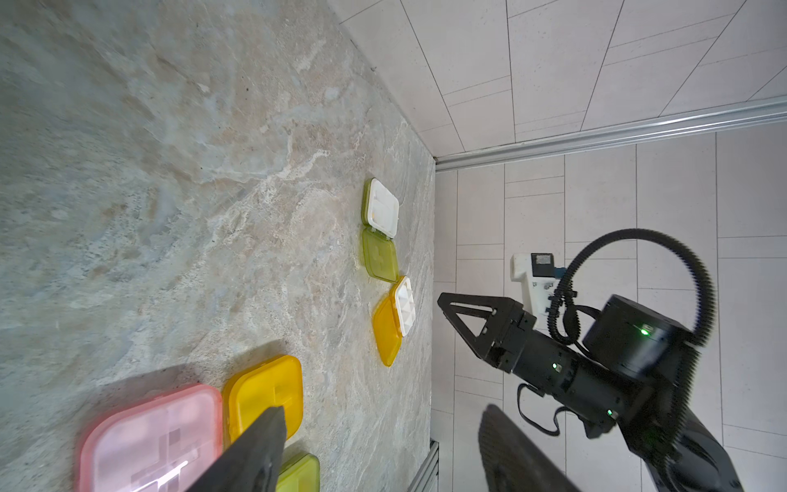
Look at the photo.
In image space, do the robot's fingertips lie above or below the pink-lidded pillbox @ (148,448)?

above

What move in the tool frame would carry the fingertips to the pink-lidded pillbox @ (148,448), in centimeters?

left: 14.3, then down: 8.5, then forward: 3.9

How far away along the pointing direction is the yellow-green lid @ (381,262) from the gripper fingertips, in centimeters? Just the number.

31.7

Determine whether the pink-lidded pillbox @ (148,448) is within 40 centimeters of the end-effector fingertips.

yep

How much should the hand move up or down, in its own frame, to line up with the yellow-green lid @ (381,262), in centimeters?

down: 11.1

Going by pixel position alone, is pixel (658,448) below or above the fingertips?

below

